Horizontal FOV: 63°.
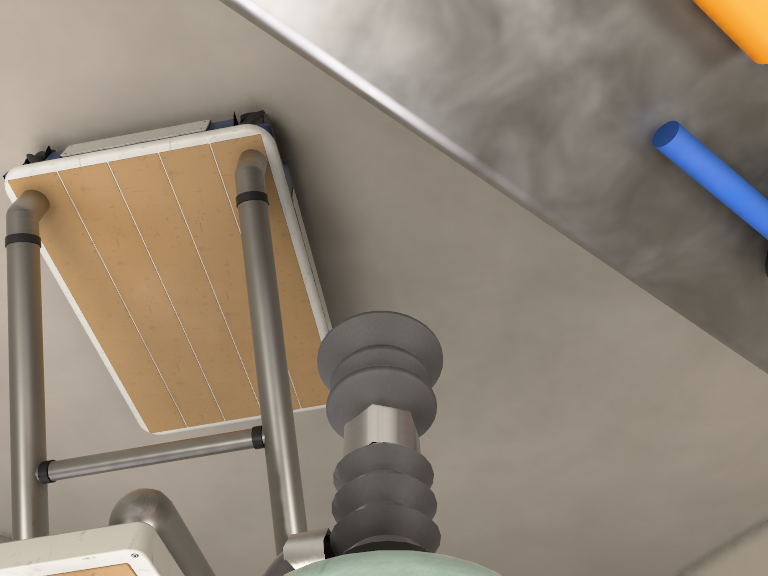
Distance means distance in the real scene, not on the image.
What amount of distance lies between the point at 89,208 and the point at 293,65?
18.75 inches

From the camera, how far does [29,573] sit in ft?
1.500

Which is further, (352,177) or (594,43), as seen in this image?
(352,177)

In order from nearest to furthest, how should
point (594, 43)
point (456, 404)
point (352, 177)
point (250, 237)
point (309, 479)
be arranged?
point (594, 43) < point (250, 237) < point (352, 177) < point (456, 404) < point (309, 479)

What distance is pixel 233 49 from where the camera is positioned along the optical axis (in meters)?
1.179

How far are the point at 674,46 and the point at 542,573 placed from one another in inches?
91.00

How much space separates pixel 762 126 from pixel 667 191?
71mm

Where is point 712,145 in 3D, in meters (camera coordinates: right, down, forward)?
(0.224, -0.097, 0.426)

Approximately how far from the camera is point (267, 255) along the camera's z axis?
41.79 inches

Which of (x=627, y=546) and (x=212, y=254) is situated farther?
(x=627, y=546)

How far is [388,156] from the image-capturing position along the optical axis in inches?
52.14

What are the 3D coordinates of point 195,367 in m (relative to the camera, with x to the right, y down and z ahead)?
(-0.434, 0.183, 1.441)

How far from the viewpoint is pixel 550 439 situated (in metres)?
1.884

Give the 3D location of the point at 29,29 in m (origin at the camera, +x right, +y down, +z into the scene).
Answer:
(-0.644, -0.469, 1.136)

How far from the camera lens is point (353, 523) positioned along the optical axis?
8.7 cm

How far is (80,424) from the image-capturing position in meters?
1.718

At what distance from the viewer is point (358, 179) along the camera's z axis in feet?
4.430

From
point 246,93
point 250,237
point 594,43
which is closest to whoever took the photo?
point 594,43

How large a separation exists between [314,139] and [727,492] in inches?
71.70

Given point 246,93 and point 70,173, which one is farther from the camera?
point 246,93

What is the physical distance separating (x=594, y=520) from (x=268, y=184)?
1.666 metres

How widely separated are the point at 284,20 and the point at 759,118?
0.316m

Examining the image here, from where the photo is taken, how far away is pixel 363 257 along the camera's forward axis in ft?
4.810
